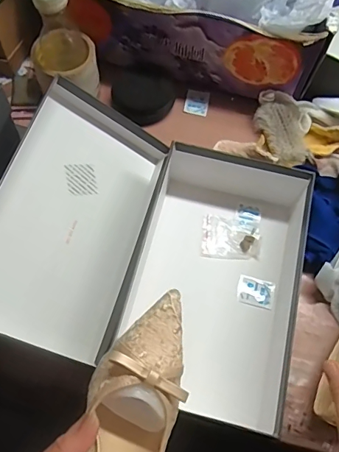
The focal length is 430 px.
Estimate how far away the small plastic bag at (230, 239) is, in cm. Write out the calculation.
Edges: (201, 236), (260, 236)
Actual span ≈ 7.8 cm
Span in pixels = 260 - 201 = 59 px
Distance = focal length × actual span / span in pixels = 430 × 7.8 / 59 = 56.8 cm
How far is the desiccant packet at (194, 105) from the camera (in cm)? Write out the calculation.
Edges: (199, 90), (194, 115)
Actual span ≈ 3.8 cm
Span in pixels = √((199 - 194)² + (115 - 90)²) = 25 px
Distance = focal length × actual span / span in pixels = 430 × 3.8 / 25 = 65.4 cm
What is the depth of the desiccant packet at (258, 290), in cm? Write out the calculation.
Edges: (237, 287), (272, 296)
Actual span ≈ 4.7 cm
Span in pixels = √((272 - 237)² + (296 - 287)²) = 36 px
Distance = focal length × actual span / span in pixels = 430 × 4.7 / 36 = 56.1 cm
